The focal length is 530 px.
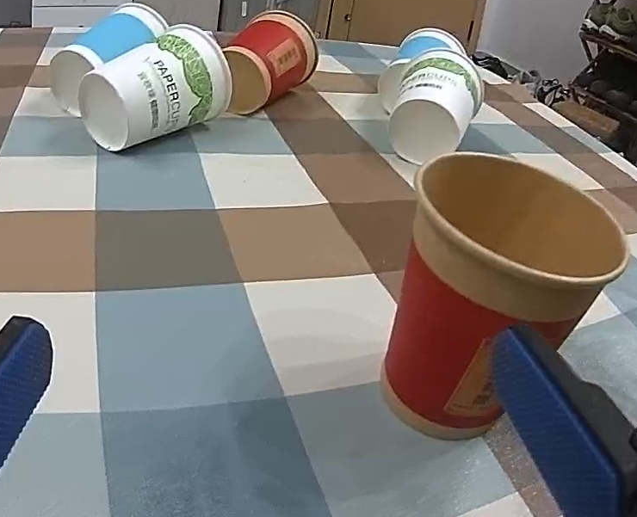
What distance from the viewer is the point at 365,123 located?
424mm

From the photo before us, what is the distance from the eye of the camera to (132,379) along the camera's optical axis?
181 mm

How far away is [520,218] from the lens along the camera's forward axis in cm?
18.9

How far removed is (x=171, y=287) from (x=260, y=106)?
211 mm

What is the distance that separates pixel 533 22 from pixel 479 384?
8.714 ft

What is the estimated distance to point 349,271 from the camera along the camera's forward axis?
26.0 cm

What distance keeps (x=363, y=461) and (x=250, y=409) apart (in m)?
0.044

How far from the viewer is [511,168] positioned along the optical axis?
0.183m

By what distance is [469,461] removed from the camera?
0.178 metres

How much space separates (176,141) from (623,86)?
192.8 centimetres

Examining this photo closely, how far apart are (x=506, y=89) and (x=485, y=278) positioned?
0.555 m

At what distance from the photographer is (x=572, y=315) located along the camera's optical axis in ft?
0.462

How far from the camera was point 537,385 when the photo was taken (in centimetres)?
9.8

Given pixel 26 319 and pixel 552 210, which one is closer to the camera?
pixel 26 319

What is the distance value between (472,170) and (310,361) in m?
0.095

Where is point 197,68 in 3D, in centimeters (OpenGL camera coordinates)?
(-7.8, 12.2, -31.9)

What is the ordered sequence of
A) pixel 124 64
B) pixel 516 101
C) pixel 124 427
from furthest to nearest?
pixel 516 101 > pixel 124 64 > pixel 124 427

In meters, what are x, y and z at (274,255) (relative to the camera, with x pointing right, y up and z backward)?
(-0.022, 0.001, -0.259)

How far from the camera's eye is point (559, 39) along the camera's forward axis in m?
2.152

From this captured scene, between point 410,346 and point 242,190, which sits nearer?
point 410,346

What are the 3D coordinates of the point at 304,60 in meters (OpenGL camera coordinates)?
(-0.010, 0.163, -0.415)

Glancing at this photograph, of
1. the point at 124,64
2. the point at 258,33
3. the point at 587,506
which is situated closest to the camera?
the point at 587,506

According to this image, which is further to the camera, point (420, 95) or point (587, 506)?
point (420, 95)
